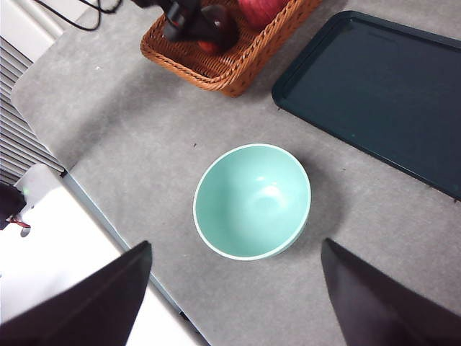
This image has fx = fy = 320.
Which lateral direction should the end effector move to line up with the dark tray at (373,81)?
Right.
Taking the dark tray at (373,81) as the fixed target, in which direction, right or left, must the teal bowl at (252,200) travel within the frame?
Right.
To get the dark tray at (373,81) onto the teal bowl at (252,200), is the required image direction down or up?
Down.
